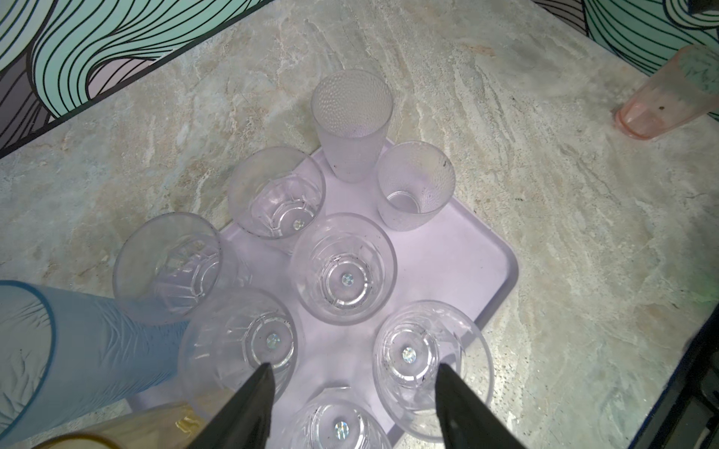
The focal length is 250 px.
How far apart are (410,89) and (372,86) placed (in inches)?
6.21

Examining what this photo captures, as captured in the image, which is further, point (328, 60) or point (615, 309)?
point (328, 60)

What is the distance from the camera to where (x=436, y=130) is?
0.348 m

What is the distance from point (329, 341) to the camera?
0.863 feet

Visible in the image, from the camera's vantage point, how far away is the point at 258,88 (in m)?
0.372

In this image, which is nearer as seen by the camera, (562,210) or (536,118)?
(562,210)

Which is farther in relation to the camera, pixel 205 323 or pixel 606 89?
pixel 606 89

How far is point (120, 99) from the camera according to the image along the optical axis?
365 mm

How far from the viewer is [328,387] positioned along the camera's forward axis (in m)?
0.250

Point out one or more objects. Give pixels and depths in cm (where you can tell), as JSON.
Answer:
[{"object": "glasses", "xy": [344, 268]}, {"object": "tray", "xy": [487, 264], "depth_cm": 28.8}]

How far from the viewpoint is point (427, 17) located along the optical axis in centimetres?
41.8

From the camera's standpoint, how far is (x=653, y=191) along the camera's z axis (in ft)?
1.044

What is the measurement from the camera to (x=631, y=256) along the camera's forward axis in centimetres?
29.3

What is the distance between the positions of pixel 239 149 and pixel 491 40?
1.371ft

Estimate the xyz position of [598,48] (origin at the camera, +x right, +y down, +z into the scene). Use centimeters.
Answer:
(38.1, -26.7, 39.4)

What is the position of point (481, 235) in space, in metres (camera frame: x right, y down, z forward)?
(0.150, 0.005, 0.298)

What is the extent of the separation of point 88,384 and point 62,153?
349 millimetres

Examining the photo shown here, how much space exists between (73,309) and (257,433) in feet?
0.508
